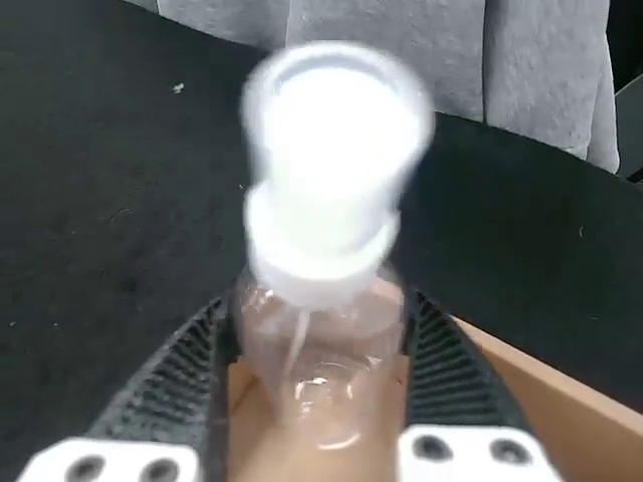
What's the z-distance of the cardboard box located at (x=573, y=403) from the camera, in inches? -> Around 5.4 in.
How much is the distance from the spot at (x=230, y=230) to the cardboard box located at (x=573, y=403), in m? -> Around 0.159 m.
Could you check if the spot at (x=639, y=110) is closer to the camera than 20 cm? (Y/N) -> N.
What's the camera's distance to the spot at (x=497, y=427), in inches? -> Around 3.2 in.
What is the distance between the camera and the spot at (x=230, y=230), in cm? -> Around 22.7 cm.
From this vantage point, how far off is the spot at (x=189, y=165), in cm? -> Around 25.2 cm.
